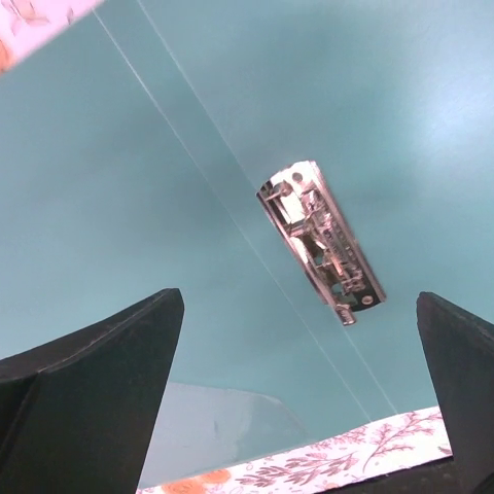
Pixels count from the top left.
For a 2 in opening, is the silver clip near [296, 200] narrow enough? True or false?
True
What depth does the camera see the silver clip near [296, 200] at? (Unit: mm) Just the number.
220
